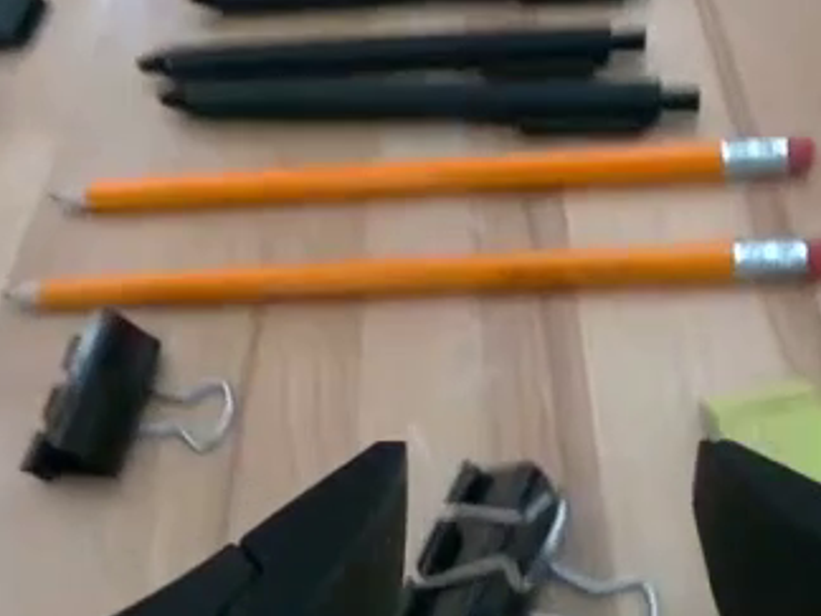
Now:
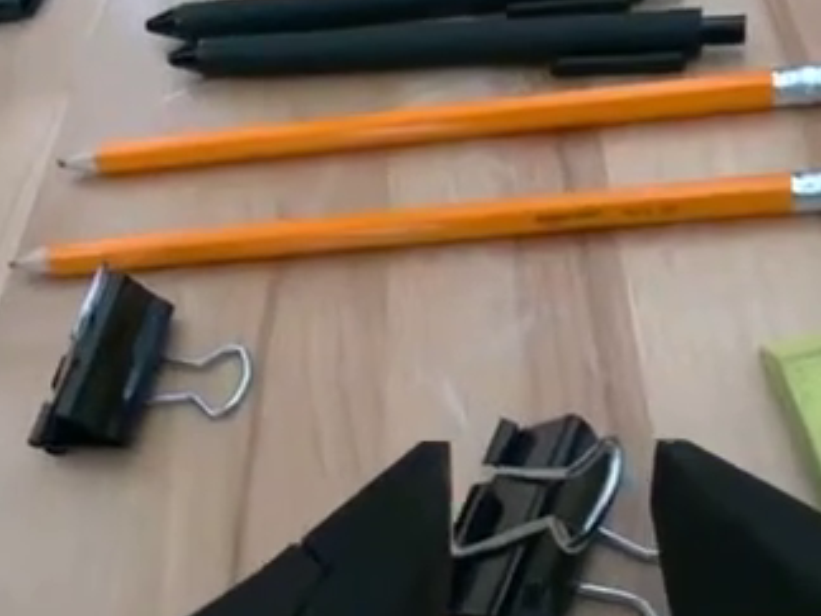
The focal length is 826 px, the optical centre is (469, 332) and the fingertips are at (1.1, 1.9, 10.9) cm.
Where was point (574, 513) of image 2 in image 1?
[526, 553]
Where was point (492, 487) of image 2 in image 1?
[455, 525]
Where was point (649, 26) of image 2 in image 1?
[612, 93]
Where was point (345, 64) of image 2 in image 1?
[328, 113]
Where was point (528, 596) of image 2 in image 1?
out of view
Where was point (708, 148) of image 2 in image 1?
[660, 212]
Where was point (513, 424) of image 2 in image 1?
[474, 466]
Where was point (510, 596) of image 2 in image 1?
out of view
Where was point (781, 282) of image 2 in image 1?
[721, 344]
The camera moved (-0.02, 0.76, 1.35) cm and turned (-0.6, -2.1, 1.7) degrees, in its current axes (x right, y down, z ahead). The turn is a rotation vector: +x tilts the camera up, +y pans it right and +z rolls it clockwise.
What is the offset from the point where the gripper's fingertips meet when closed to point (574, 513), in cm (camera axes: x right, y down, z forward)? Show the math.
Same point in image 1: (526, 553)
Lens distortion: small
With the camera's turn undone = (526, 553) rotated by (0.6, 2.1, -1.7) degrees = (563, 542)
Shift in y = 542 - 513 = 29 px
Pixels from centre = 542 - 332 = 210 px
Depth = (focal length · move down - pixels from centre · move ahead) / shift = (826 · 0.76 - 210 · 1.35) / 29 = (627.76 - 283.5) / 29 = 344.26 / 29 = 11.9 cm
Right of the camera = (x - centre x) · depth / focal length = (574 - 469) · 11.9 / 826 = 1.5 cm
Down from the camera = (y - centre y) · depth / focal length = (513 - 332) · 11.9 / 826 = 2.6 cm
From the fingertips = (right, down, depth) - fingertips = (1.5, 2.6, 11.9) - (1.1, 1.9, 10.9) = (0.4, 0.7, 1.0) cm
Would the fingertips close on that exact spot? maybe
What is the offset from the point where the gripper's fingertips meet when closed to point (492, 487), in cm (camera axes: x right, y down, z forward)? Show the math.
Same point in image 1: (455, 525)
Lens distortion: small
With the camera's turn undone = (455, 525) rotated by (0.6, 2.1, -1.7) degrees = (491, 516)
Shift in y = 516 - 487 = 29 px
Pixels from centre = 516 - 332 = 184 px
Depth = (focal length · move down - pixels from centre · move ahead) / shift = (826 · 0.76 - 184 · 1.35) / 29 = (627.76 - 248.4) / 29 = 379.36 / 29 = 13.1 cm
Right of the camera = (x - centre x) · depth / focal length = (492 - 469) · 13.1 / 826 = 0.4 cm
Down from the camera = (y - centre y) · depth / focal length = (487 - 332) · 13.1 / 826 = 2.5 cm
From the fingertips = (right, down, depth) - fingertips = (0.4, 2.5, 13.1) - (1.1, 1.9, 10.9) = (-0.7, 0.6, 2.2) cm
Would the fingertips close on that exact spot? no
